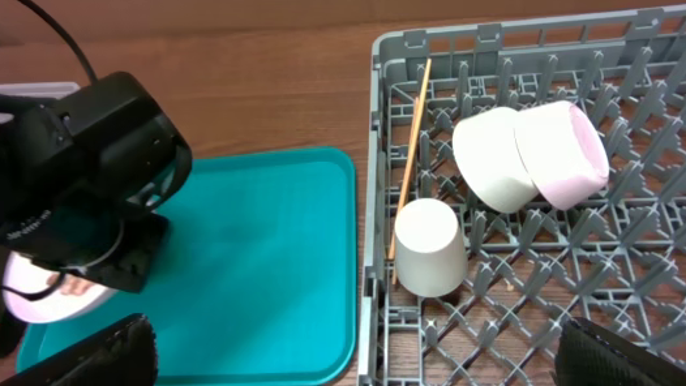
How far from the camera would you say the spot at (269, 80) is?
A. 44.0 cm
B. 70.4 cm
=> B. 70.4 cm
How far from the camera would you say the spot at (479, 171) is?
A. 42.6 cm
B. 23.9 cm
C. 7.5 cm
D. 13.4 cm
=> A. 42.6 cm
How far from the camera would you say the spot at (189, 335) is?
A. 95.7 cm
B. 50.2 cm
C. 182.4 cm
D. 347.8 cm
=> B. 50.2 cm
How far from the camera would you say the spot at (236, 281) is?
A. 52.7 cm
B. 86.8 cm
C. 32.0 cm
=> A. 52.7 cm
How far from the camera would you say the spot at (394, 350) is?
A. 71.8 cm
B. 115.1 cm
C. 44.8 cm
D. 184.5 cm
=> C. 44.8 cm
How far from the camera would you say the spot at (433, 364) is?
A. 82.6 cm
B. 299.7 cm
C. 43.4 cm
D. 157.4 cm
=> C. 43.4 cm
